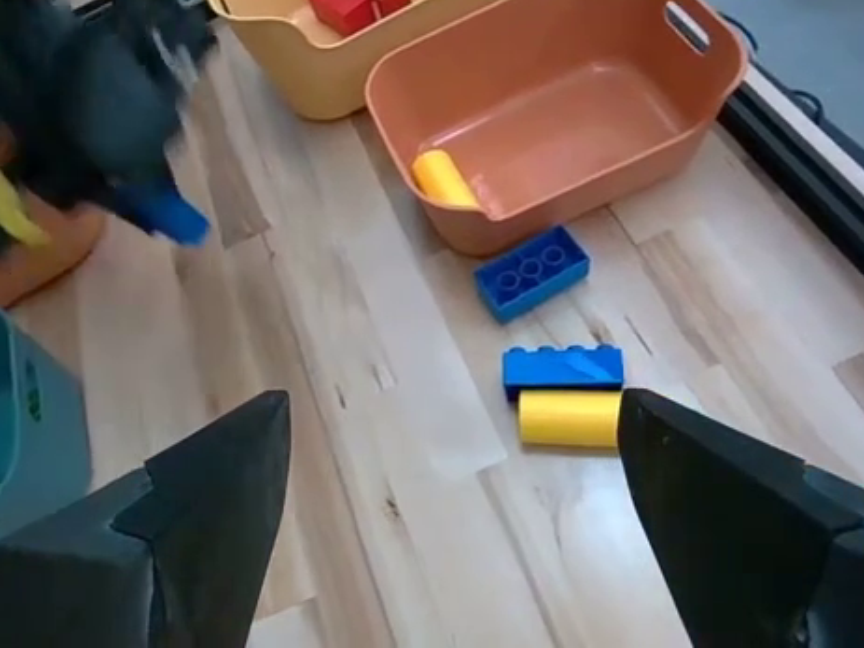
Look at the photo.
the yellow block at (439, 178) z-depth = 40.7 cm
